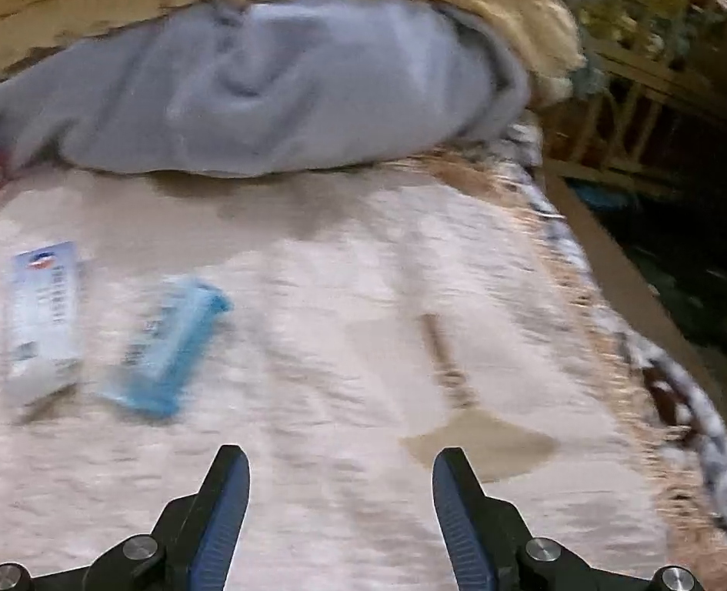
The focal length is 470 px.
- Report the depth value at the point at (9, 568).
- 2.3in
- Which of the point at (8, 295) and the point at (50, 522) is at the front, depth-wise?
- the point at (50, 522)
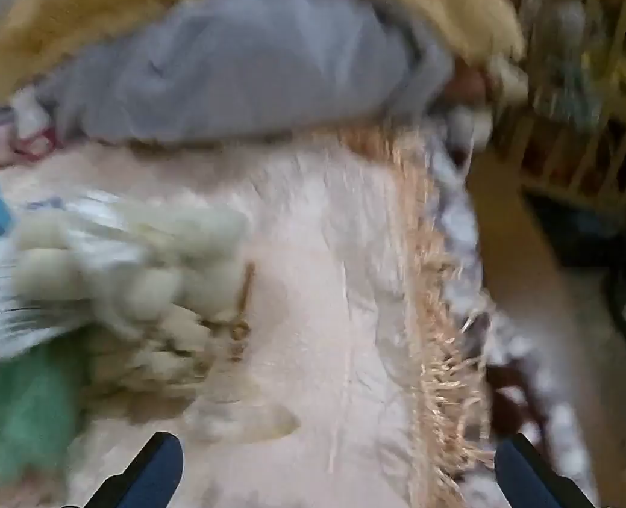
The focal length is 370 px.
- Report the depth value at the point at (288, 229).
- 9.1in
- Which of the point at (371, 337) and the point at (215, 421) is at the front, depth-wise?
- the point at (215, 421)
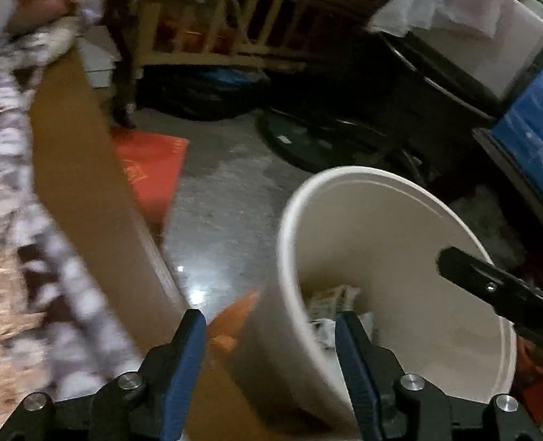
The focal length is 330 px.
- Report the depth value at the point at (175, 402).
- 3.0in
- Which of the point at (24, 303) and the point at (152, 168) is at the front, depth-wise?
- the point at (24, 303)
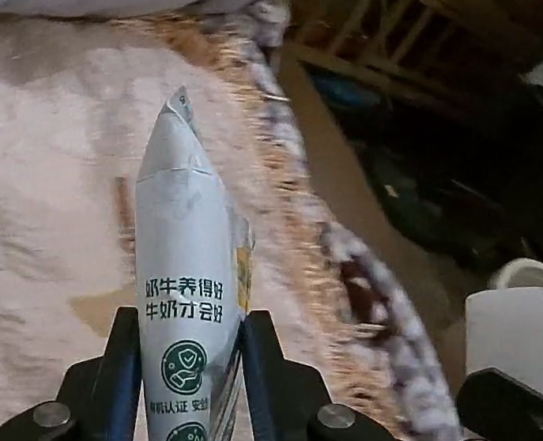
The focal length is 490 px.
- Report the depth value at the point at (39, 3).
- 10.5in
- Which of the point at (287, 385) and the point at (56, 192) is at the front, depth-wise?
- the point at (287, 385)
